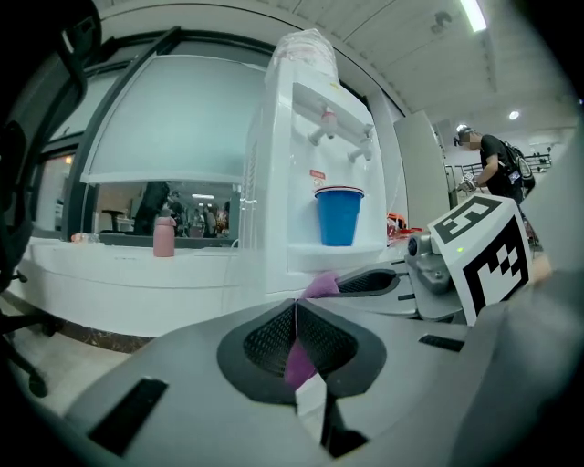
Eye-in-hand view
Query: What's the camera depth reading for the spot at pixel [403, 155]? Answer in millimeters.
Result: It's roughly 1142 mm from the lens.
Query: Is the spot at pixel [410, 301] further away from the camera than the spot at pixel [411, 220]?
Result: no
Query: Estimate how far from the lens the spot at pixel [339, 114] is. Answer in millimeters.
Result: The spot at pixel [339, 114] sits about 237 mm away.
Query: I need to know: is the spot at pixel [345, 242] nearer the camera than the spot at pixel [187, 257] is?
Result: yes
